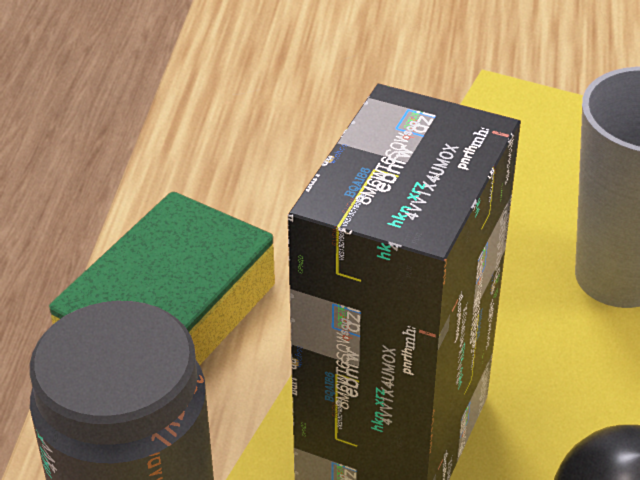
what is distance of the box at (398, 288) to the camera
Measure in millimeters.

The camera's distance to the box at (398, 288) comes out to 507 millimeters.

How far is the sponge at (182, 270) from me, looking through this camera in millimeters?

The photo places the sponge at (182, 270) at a depth of 676 millimeters.

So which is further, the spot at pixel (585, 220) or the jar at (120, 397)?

Of the two, the spot at pixel (585, 220) and the jar at (120, 397), the farther is the spot at pixel (585, 220).

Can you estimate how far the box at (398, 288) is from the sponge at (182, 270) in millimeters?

The box at (398, 288) lies at a distance from the sponge at (182, 270) of about 194 millimeters.

